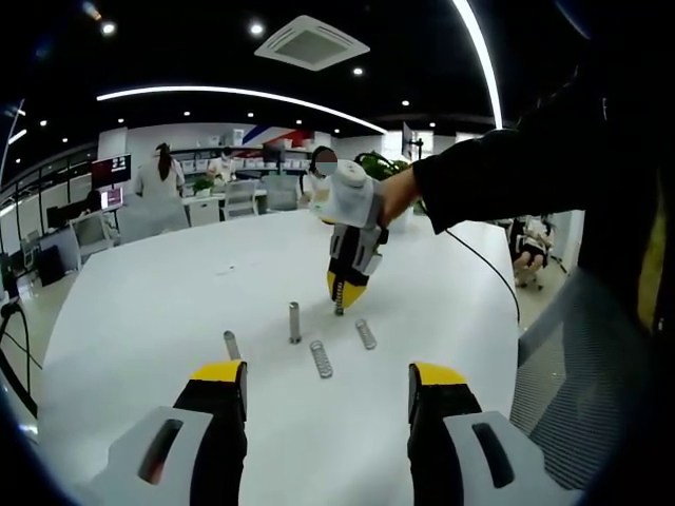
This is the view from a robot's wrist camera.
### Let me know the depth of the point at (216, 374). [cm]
8.2 centimeters

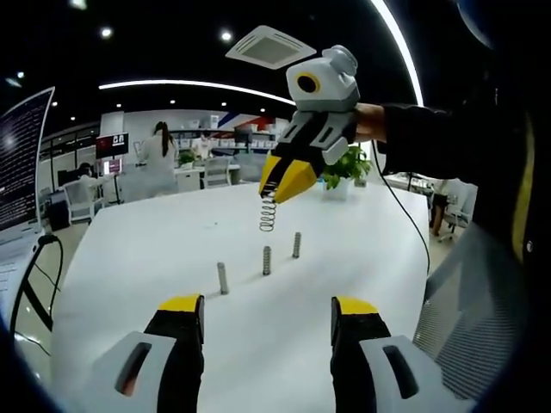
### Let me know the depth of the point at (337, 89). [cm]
14.8 centimeters

